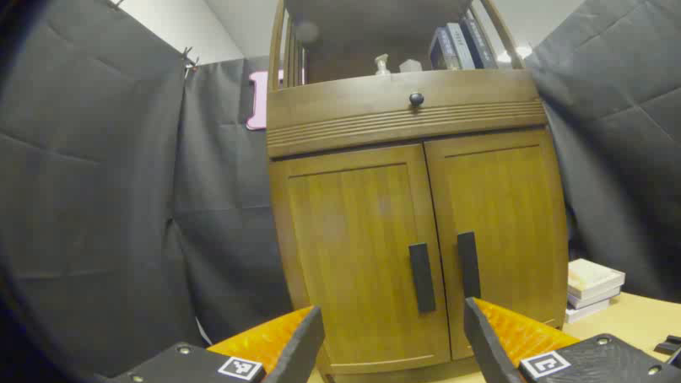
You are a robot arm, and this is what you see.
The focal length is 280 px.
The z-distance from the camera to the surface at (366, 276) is 443 millimeters.
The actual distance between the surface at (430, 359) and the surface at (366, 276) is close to 254 millimeters.
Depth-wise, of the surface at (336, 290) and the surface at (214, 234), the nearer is the surface at (336, 290).
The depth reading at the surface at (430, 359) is 423 millimeters.
